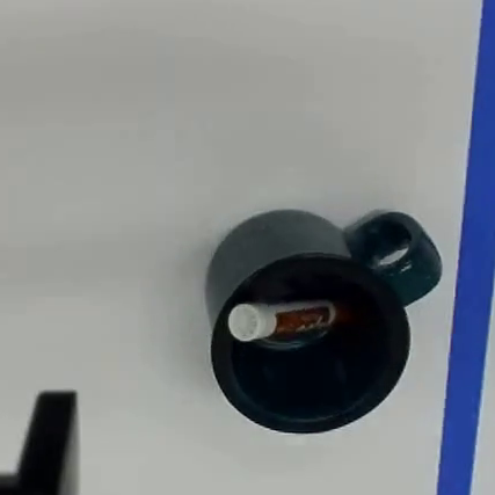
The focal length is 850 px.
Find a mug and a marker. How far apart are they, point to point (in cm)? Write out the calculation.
Mug: at (330, 279), depth ≈ 46.1 cm
Marker: at (300, 317), depth ≈ 45.0 cm
Difference across the image ≈ 2.7 cm
Depth difference = 46.1 - 45.0 = 1.1 cm
Straight-line distance = √(difference across the image² + depth difference²) = √(2.7² + 1.1²) = 2.9 cm
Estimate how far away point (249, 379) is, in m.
0.468
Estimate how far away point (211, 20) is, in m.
0.464
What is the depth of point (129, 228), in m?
0.515
